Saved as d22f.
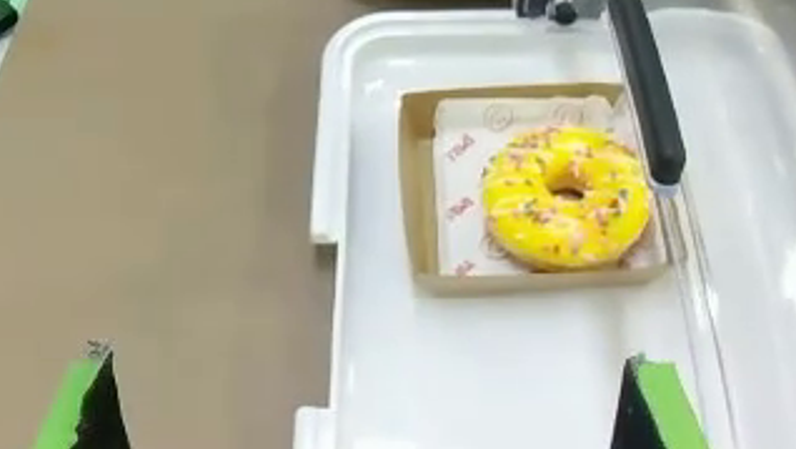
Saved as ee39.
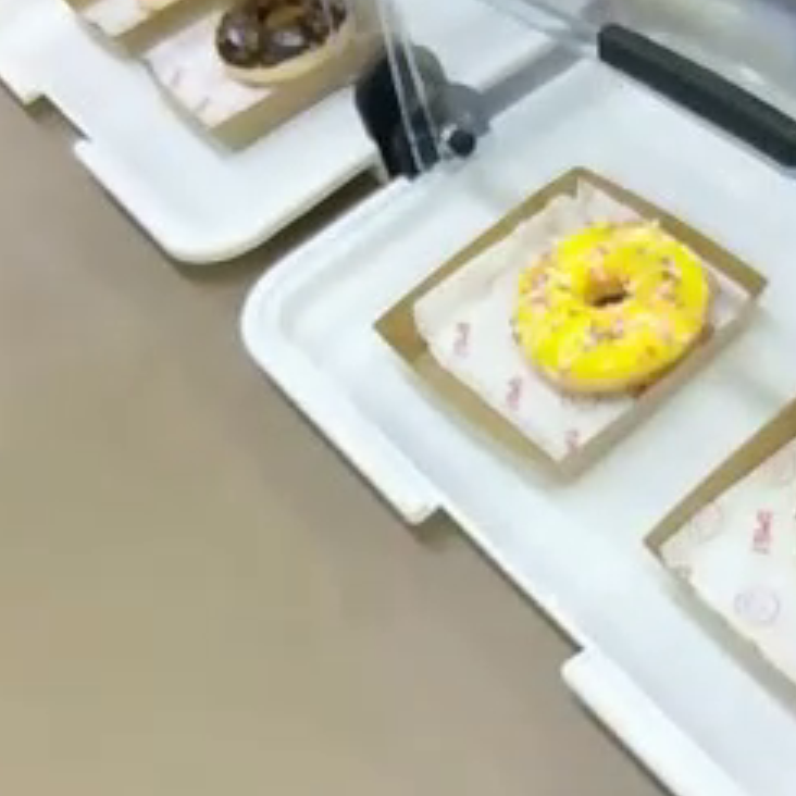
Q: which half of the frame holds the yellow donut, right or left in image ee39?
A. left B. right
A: B
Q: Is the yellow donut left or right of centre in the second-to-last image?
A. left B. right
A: B
